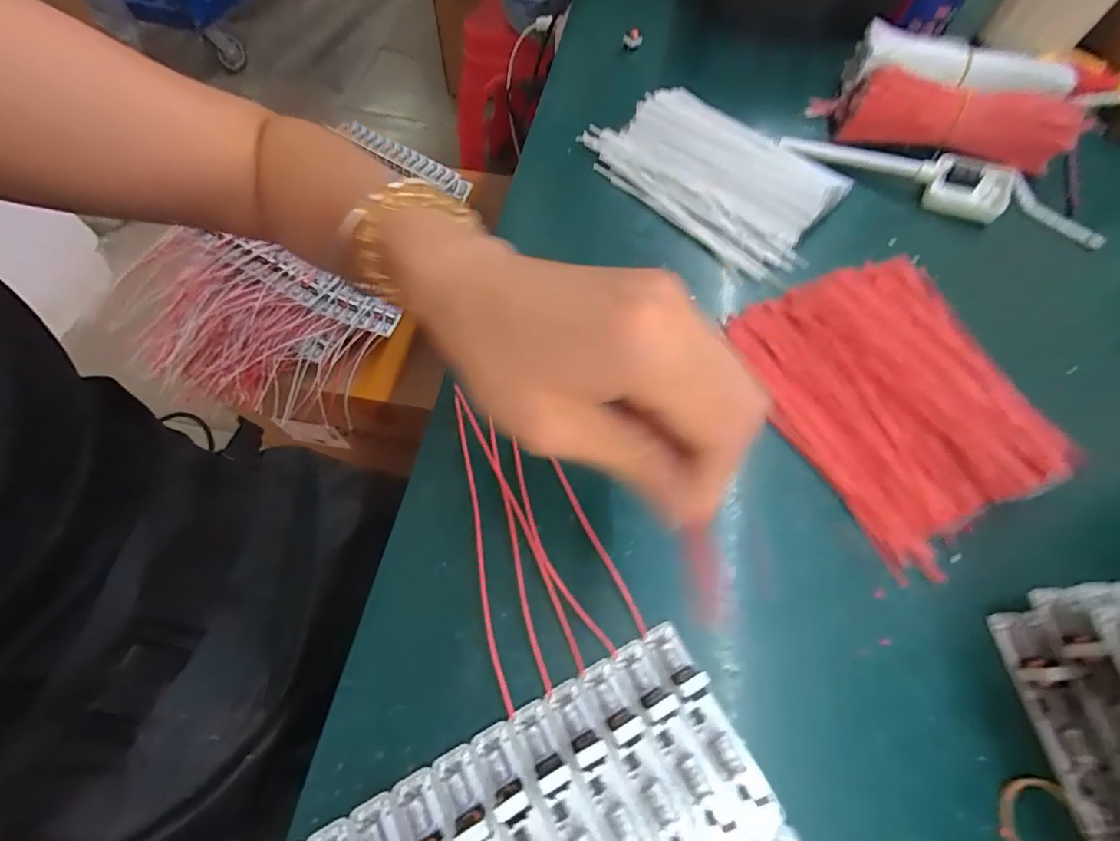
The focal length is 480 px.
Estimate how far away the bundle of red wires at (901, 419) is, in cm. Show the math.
Edge pixels: (729, 319), (943, 580)
True size ≈ 17.7 cm
Apparent size = √((943 - 729)² + (580 - 319)²) = 338 px
Distance = focal length · true size / apparent size = 480 · 17.7 / 338 = 25.1 cm
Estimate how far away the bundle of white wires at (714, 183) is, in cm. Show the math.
Edge pixels: (592, 124), (792, 269)
True size ≈ 17.2 cm
Apparent size = √((792 - 592)² + (269 - 124)²) = 247 px
Distance = focal length · true size / apparent size = 480 · 17.2 / 247 = 33.4 cm
